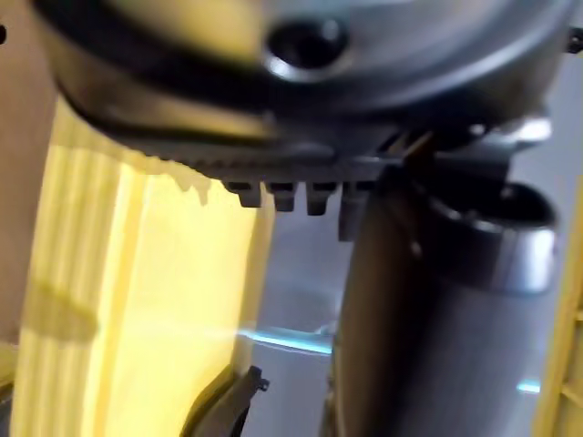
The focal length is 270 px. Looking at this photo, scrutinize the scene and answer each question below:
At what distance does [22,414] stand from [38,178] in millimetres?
284

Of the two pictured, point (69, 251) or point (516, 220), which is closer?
point (516, 220)

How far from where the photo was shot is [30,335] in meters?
0.118

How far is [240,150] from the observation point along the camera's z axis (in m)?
0.064

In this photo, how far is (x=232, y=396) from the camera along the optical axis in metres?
0.313

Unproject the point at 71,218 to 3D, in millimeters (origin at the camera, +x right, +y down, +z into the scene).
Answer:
(-95, -6, 110)

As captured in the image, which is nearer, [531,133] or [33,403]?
[531,133]

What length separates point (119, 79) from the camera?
5.5cm

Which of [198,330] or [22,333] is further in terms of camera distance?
[198,330]

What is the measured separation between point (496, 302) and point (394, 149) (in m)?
0.037

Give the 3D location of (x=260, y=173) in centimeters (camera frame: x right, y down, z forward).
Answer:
(-1.3, -1.9, 8.3)

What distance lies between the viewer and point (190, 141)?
0.200 feet

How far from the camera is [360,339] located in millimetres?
65

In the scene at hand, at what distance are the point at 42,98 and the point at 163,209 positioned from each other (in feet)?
0.956

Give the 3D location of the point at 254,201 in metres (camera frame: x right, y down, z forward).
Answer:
(-0.027, -0.017, 0.146)

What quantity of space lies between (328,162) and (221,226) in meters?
0.174

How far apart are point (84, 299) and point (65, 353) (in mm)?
26

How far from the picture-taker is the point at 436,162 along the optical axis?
0.056 meters

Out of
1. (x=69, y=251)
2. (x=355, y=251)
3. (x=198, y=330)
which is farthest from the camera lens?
(x=198, y=330)

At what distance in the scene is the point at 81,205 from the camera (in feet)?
0.356

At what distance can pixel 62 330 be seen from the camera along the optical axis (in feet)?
0.378

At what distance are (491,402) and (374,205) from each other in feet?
0.155

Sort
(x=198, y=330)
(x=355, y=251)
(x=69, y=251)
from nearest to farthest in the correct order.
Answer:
(x=355, y=251)
(x=69, y=251)
(x=198, y=330)
